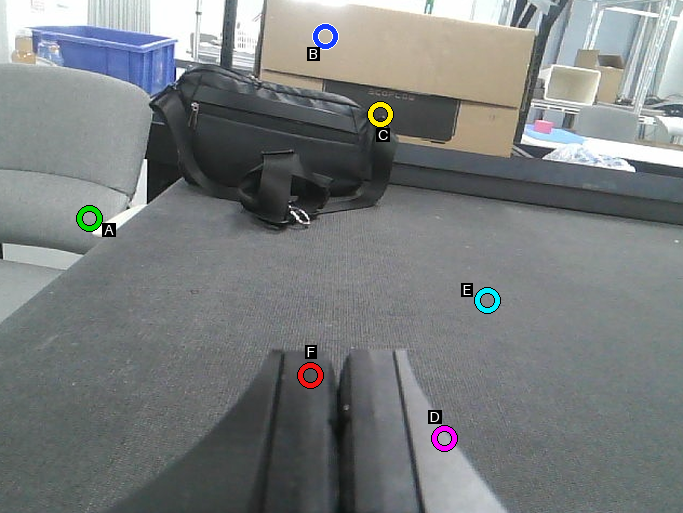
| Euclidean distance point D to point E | 48.7 cm |
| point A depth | 114.0 cm |
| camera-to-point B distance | 87.0 cm |
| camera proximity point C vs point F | point F |
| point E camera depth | 55.2 cm |
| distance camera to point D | 8.3 cm |
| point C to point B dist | 15.8 cm |
